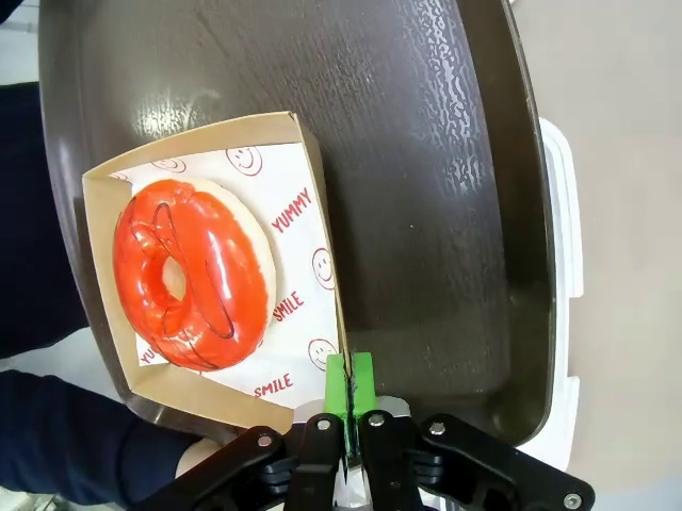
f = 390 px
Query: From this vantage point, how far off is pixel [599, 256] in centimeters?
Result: About 33.6 centimetres
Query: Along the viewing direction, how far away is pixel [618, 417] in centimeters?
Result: About 37.3 centimetres
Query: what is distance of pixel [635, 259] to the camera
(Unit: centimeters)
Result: About 32.5 centimetres
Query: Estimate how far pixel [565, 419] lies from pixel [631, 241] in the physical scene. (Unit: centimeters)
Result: About 21.7 centimetres
